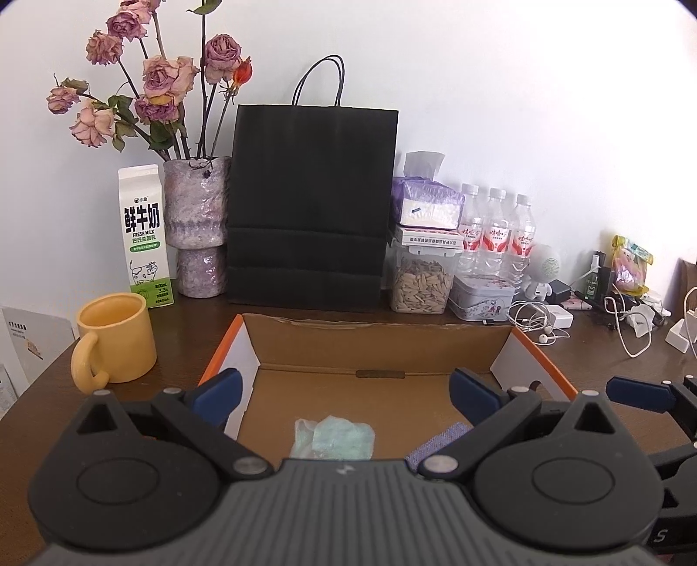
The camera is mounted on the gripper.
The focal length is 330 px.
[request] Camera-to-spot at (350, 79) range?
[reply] 49.8 cm.
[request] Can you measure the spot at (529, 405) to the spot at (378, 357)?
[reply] 29.0 cm.
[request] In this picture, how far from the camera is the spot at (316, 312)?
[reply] 52.7 cm.
